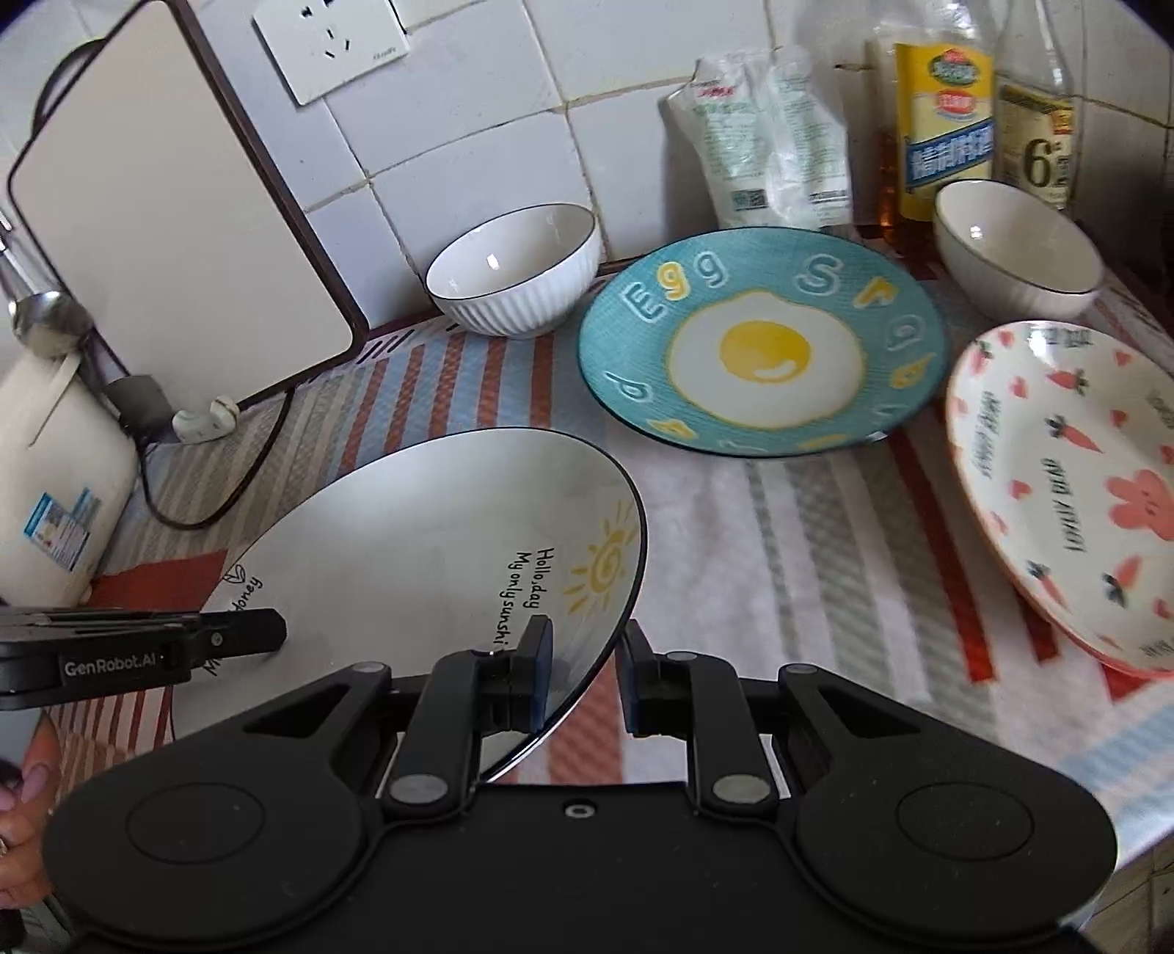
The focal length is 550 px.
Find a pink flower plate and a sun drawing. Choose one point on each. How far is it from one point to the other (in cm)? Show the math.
Pink flower plate: at (1033, 442), depth ≈ 20.0 cm
Sun drawing: at (593, 591), depth ≈ 15.8 cm
Difference across the image ≈ 22.9 cm
Depth difference = 20.0 - 15.8 = 4.2 cm
Total distance = sqrt(difference across the image^2 + depth difference^2) = sqrt(22.9^2 + 4.2^2) = 23.3 cm
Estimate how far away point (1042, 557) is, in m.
0.175
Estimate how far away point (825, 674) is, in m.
0.086
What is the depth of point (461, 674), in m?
0.087
